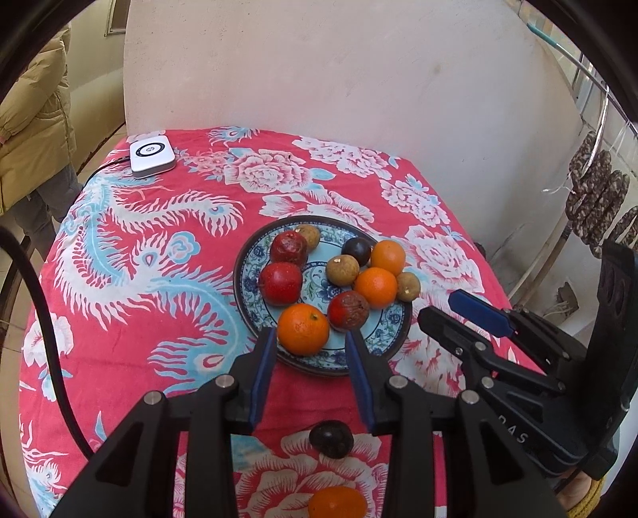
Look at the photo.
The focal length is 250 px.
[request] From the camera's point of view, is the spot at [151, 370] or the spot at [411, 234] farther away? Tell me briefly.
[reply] The spot at [411, 234], I'd say.
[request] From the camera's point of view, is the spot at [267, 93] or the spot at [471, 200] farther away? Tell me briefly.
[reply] The spot at [471, 200], I'd say.
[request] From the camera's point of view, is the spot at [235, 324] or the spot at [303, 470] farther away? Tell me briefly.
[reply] The spot at [235, 324], I'd say.
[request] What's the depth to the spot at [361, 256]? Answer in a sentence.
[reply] It's 20.3 cm away.
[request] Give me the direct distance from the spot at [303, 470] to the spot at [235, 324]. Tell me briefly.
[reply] Best guess: 11.1 cm.
